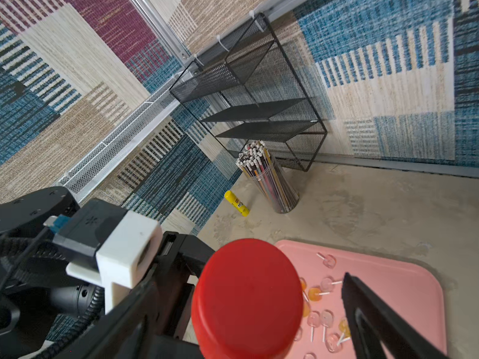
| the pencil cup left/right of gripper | Right. |
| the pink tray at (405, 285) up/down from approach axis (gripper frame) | Down by 20.0 cm. |
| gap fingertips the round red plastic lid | 1.1 cm. |
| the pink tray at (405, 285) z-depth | 32.1 cm. |
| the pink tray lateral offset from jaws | Right by 24.1 cm. |
